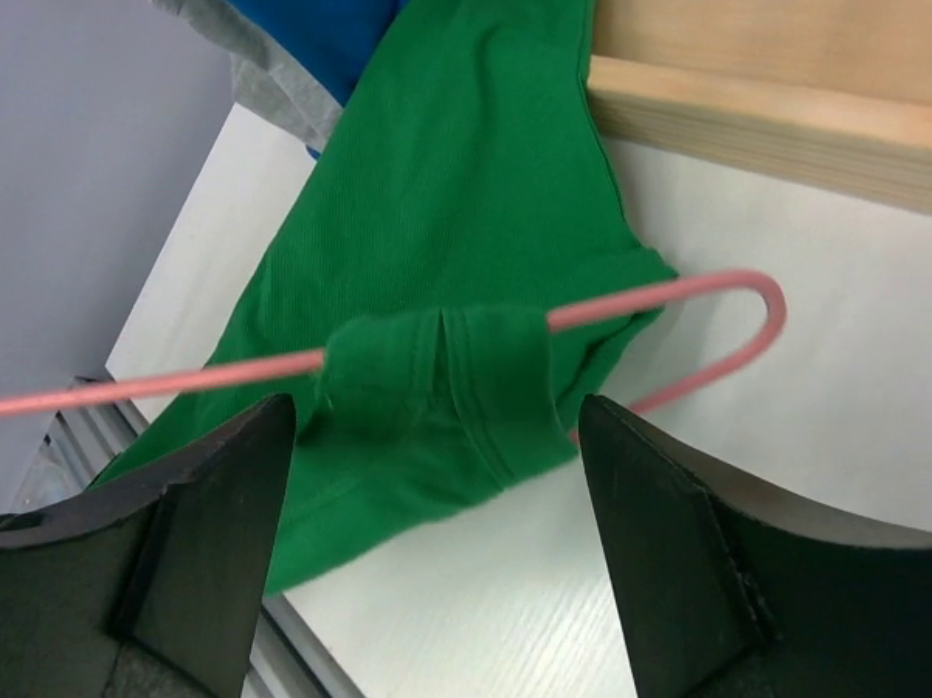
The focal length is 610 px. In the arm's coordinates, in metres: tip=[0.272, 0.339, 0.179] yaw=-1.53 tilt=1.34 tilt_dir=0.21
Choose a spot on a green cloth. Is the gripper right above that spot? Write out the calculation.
Green cloth: at (458, 210)
Spot straight below the gripper: (657, 493)
Gap right in the image ≈ -0.054 m
Gap up in the image ≈ 0.133 m
Image right, in the arm's axes = (cos(yaw), sin(yaw)) = (cos(-1.53), sin(-1.53)) = (0.041, -0.999)
Image up, in the arm's axes = (-sin(yaw), cos(yaw)) = (0.999, 0.041)
Move = gap right * image right + gap up * image up = -0.054 * (0.041, -0.999) + 0.133 * (0.999, 0.041) = (0.131, 0.059) m
Goal = tip + move = (0.272, 0.339) + (0.131, 0.059) = (0.403, 0.398) m
Length of the move = sqrt(0.131^2 + 0.059^2) = 0.144 m
Lined up (within 0.02 m)? 0.144 >= 0.02, so no
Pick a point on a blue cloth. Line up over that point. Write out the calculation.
Blue cloth: at (327, 6)
Spot straight below the gripper: (657, 493)
Gap right in the image ≈ -0.102 m
Gap up in the image ≈ 0.260 m
Image right, in the arm's axes = (cos(yaw), sin(yaw)) = (cos(-1.53), sin(-1.53)) = (0.041, -0.999)
Image up, in the arm's axes = (-sin(yaw), cos(yaw)) = (0.999, 0.041)
Move = gap right * image right + gap up * image up = -0.102 * (0.041, -0.999) + 0.260 * (0.999, 0.041) = (0.256, 0.113) m
Goal = tip + move = (0.272, 0.339) + (0.256, 0.113) = (0.528, 0.452) m
Length of the move = sqrt(0.256^2 + 0.113^2) = 0.280 m
Already lined up (within 0.02 m)? 0.280 >= 0.02, so no
